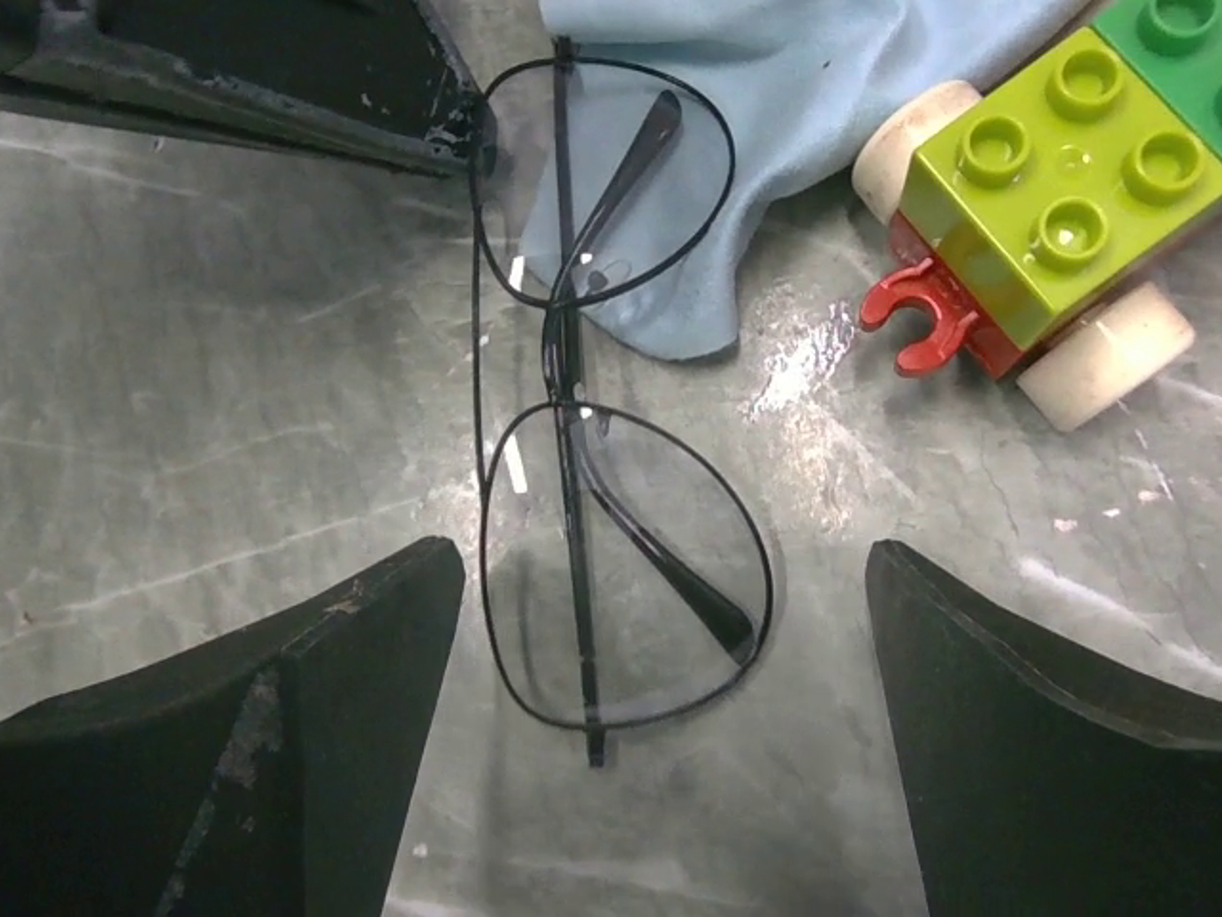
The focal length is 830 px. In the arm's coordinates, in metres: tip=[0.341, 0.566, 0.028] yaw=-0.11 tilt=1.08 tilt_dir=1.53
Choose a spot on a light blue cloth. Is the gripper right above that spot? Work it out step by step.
Light blue cloth: at (806, 67)
Spot straight below the gripper: (668, 563)
Offset right in the image ≈ 0.029 m
Offset up in the image ≈ 0.094 m
Image right, in the arm's axes = (cos(yaw), sin(yaw)) = (cos(-0.11), sin(-0.11)) = (0.994, -0.110)
Image up, in the arm's axes = (-sin(yaw), cos(yaw)) = (0.110, 0.994)
Move = offset right × image right + offset up × image up = 0.029 × (0.994, -0.110) + 0.094 × (0.110, 0.994) = (0.039, 0.090) m
Target = tip + move = (0.341, 0.566) + (0.039, 0.090) = (0.380, 0.656) m
Distance to move = √(0.039² + 0.090²) = 0.098 m
Lined up (within 0.02 m)? 0.098 ≥ 0.02, so no
